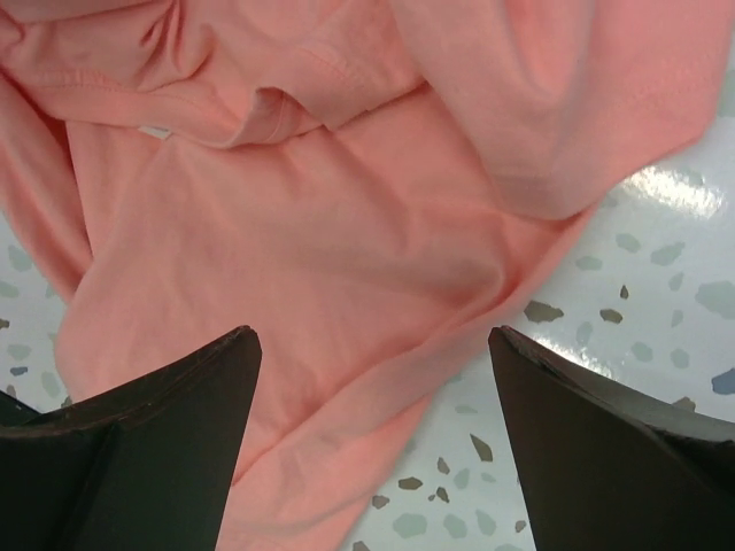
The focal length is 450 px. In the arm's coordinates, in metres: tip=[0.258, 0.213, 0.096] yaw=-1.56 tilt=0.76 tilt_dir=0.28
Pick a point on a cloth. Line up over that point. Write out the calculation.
Cloth: at (379, 169)
Going straight down, the gripper lands at: (413, 293)
Gap right in the picture ≈ -0.017 m
Gap up in the picture ≈ 0.061 m
Picture right, in the arm's axes = (cos(yaw), sin(yaw)) = (cos(-1.56), sin(-1.56)) = (0.011, -1.000)
Picture up, in the arm's axes = (-sin(yaw), cos(yaw)) = (1.000, 0.011)
Move = gap right * picture right + gap up * picture up = -0.017 * (0.011, -1.000) + 0.061 * (1.000, 0.011) = (0.061, 0.018) m
Target = tip + move = (0.258, 0.213) + (0.061, 0.018) = (0.319, 0.231) m
Distance to move = sqrt(0.061^2 + 0.018^2) = 0.064 m
Lined up before moving (within 0.02 m)? 0.064 >= 0.02, so no
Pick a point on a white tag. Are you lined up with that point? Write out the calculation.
White tag: at (159, 132)
Going straight down, the gripper lands at: (413, 293)
Gap right in the picture ≈ -0.142 m
Gap up in the picture ≈ 0.085 m
Picture right, in the arm's axes = (cos(yaw), sin(yaw)) = (cos(-1.56), sin(-1.56)) = (0.011, -1.000)
Picture up, in the arm's axes = (-sin(yaw), cos(yaw)) = (1.000, 0.011)
Move = gap right * picture right + gap up * picture up = -0.142 * (0.011, -1.000) + 0.085 * (1.000, 0.011) = (0.083, 0.143) m
Target = tip + move = (0.258, 0.213) + (0.083, 0.143) = (0.341, 0.356) m
Distance to move = sqrt(0.083^2 + 0.143^2) = 0.165 m
Lined up (within 0.02 m)? 0.165 >= 0.02, so no
